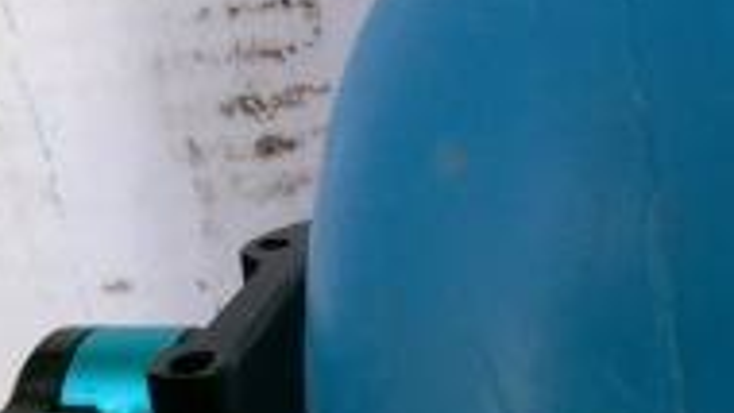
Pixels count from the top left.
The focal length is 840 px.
I'd like the distance from the camera to the spot at (256, 225). Answer in inches. Return JSON.
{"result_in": 9.2}
Given 5 in, is the spot at (44, 275) nearer the camera than that? Return JSON.
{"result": false}
please estimate depth for the spot at (28, 98)
Answer in inches. Return JSON.
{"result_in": 9.3}
For this image, determine the depth of the spot at (218, 171). Answer in inches. Return JSON.
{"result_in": 9.1}
Estimate how far from the lens the spot at (210, 110) is. Answer in inches. Return JSON.
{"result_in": 9.0}
Less than 8 in from the camera: is that where the spot at (67, 314) is? Return JSON.
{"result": false}
